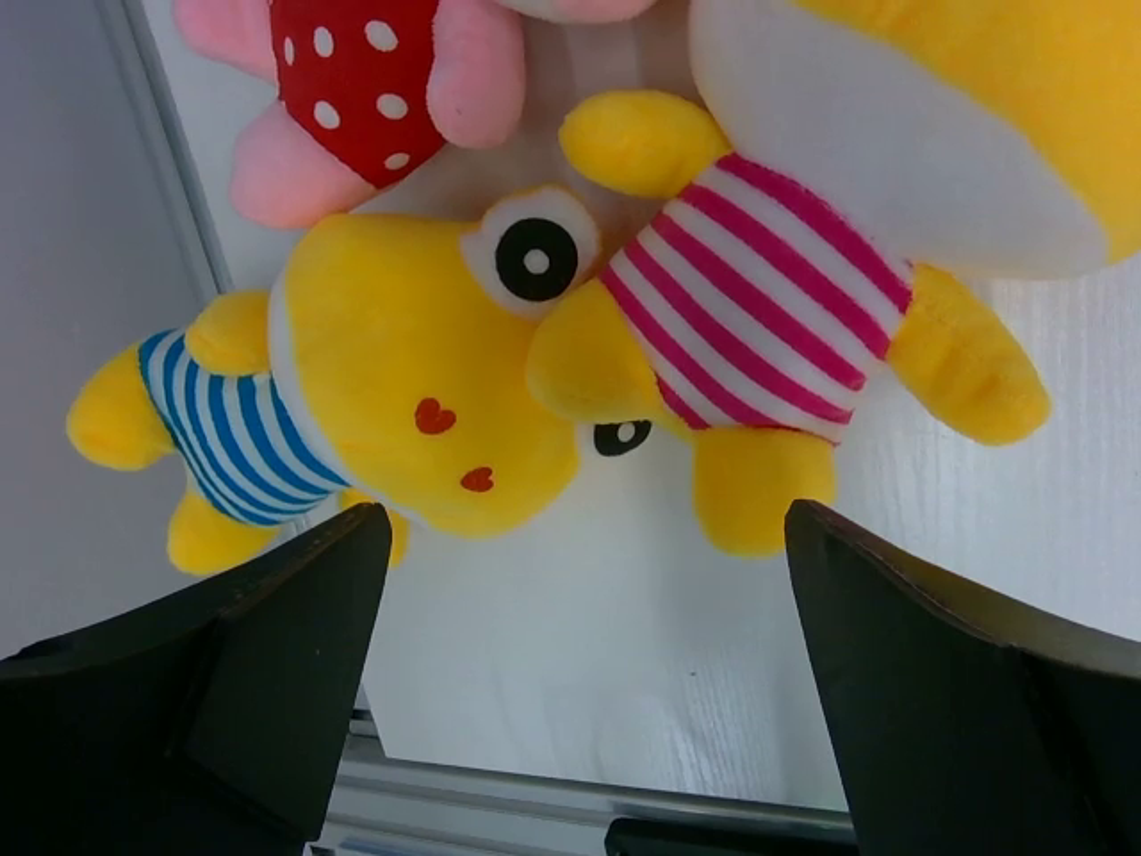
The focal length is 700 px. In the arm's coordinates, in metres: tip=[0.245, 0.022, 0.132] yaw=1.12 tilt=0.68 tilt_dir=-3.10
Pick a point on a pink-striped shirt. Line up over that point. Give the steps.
Pink-striped shirt: pixel (758, 295)
Going straight down, the gripper lands at: (662, 438)
Offset right in the image ~ 0.028 m
Offset up in the image ~ 0.043 m
Image right, in the arm's axes = (cos(yaw), sin(yaw)) = (cos(1.12), sin(1.12)) = (0.436, 0.900)
Image up, in the arm's axes = (-sin(yaw), cos(yaw)) = (-0.900, 0.436)
Move = offset right * image right + offset up * image up = 0.028 * (0.436, 0.900) + 0.043 * (-0.900, 0.436) = (-0.026, 0.044) m
New position = tip + move = (0.245, 0.022) + (-0.026, 0.044) = (0.219, 0.066) m
Distance to move = sqrt((-0.026)**2 + 0.044**2) = 0.051 m
Lined up to begin with (within 0.02 m)? 0.051 >= 0.02, so no
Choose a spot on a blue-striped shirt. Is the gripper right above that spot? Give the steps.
Blue-striped shirt: pixel (236, 434)
Going straight down, the gripper lands at: (662, 438)
Offset right in the image ~ -0.148 m
Offset up in the image ~ -0.008 m
Image right, in the arm's axes = (cos(yaw), sin(yaw)) = (cos(1.12), sin(1.12)) = (0.436, 0.900)
Image up, in the arm's axes = (-sin(yaw), cos(yaw)) = (-0.900, 0.436)
Move = offset right * image right + offset up * image up = -0.148 * (0.436, 0.900) + (-0.008) * (-0.900, 0.436) = (-0.057, -0.137) m
New position = tip + move = (0.245, 0.022) + (-0.057, -0.137) = (0.188, -0.115) m
Distance to move = sqrt((-0.057)**2 + (-0.137)**2) = 0.148 m
Lined up (within 0.02 m)? 0.148 >= 0.02, so no
